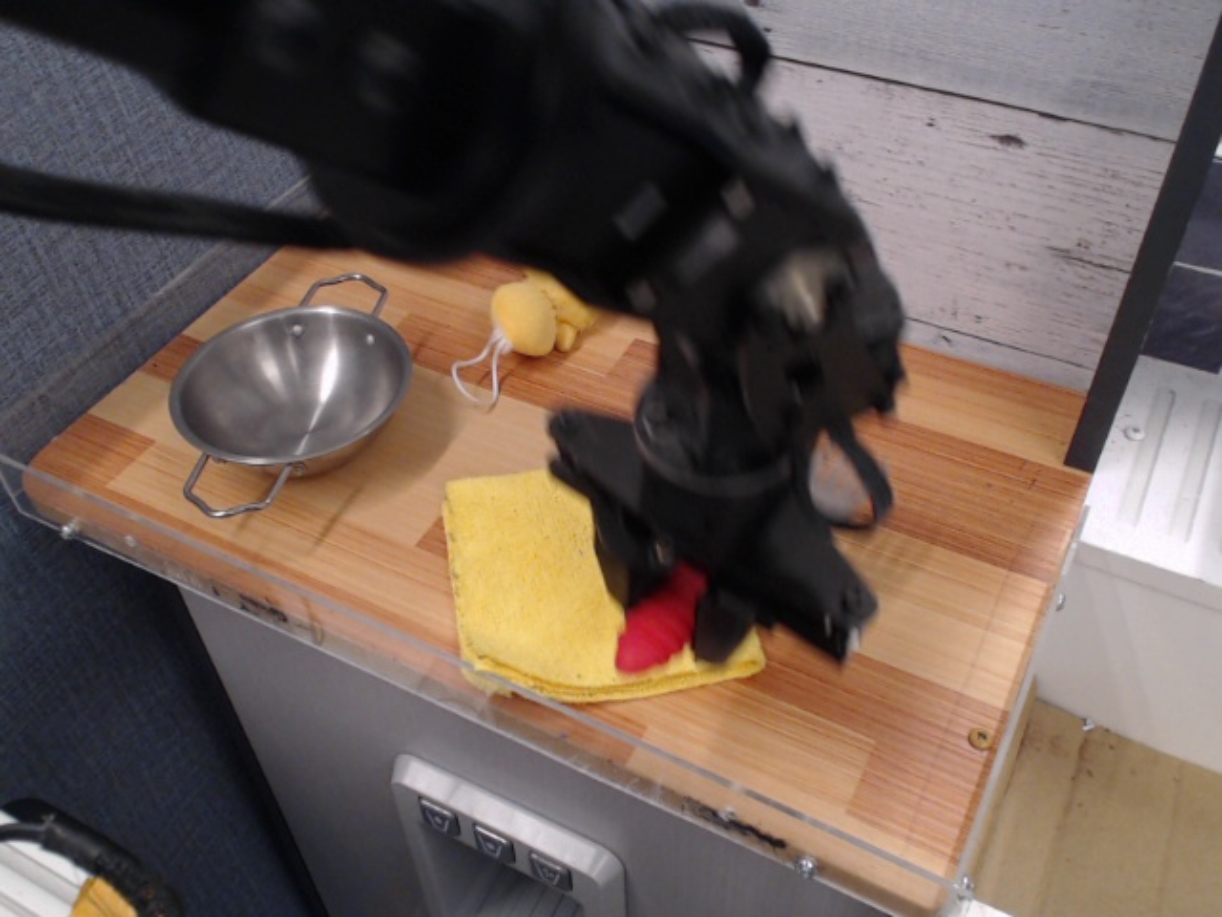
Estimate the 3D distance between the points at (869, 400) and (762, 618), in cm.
8.1
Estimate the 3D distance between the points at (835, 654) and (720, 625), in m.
0.032
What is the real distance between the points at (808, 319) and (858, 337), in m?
0.018
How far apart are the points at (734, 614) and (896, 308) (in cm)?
10.3
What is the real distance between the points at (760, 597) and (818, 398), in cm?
8.8
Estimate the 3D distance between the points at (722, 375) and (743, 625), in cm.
10.0
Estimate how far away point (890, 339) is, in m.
0.249
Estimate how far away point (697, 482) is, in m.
0.261
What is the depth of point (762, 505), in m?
0.296
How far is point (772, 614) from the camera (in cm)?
31.5
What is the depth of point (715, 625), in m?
0.324
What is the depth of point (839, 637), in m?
0.308
